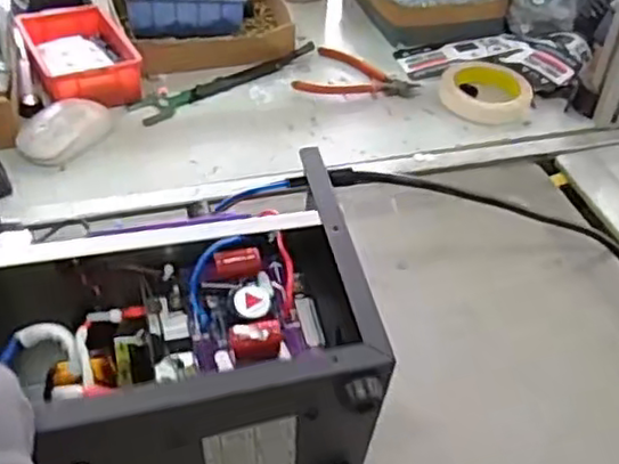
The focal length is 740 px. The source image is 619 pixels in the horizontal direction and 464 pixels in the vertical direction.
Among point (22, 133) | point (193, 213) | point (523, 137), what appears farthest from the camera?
point (523, 137)

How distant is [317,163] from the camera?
50.4 cm

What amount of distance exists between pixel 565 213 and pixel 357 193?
8.39 inches

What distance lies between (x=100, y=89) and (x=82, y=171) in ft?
0.342

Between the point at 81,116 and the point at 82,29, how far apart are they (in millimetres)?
198

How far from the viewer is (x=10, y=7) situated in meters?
0.936

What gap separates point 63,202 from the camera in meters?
0.701

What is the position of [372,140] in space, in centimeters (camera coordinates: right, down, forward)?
(6.8, -9.8, 78.5)

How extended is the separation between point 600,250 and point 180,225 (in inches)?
16.42

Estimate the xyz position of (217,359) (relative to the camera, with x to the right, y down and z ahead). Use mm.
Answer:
(-52, 73, 433)

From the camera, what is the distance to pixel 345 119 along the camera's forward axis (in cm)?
81.5

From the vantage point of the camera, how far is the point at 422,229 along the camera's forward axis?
717 mm

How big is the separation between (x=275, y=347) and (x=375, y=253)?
11.07 inches

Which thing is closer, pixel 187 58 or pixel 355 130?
pixel 355 130

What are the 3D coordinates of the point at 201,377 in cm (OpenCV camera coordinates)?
(-5.9, 8.0, 41.9)

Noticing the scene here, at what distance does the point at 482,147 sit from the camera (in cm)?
79.0

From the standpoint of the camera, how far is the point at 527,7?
0.955m

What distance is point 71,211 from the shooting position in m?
0.687

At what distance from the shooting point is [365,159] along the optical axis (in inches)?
30.33

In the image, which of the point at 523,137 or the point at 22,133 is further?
the point at 523,137

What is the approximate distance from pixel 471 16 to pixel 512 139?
240 millimetres

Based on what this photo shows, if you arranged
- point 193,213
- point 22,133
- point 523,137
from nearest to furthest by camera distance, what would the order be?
point 193,213 < point 22,133 < point 523,137
